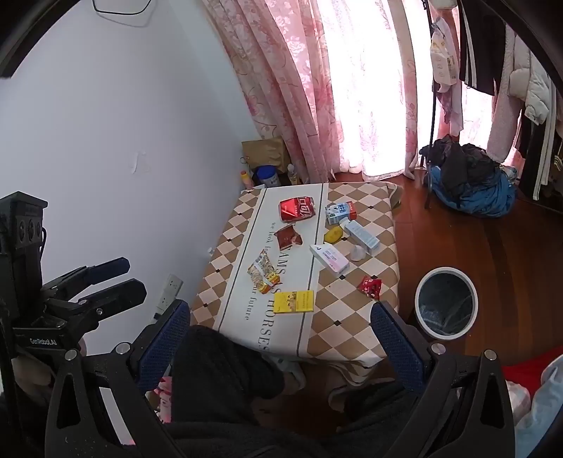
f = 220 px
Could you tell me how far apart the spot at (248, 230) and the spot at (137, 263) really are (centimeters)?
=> 46.9
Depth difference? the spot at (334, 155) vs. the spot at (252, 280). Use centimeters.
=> 64.8
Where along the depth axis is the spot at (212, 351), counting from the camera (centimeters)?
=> 40.8
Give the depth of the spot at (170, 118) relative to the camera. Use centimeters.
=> 80.1
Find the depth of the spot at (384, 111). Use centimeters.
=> 89.4
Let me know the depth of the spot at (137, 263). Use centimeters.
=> 71.5
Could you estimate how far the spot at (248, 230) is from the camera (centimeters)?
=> 70.2
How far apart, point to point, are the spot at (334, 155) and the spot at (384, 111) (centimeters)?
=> 42.6
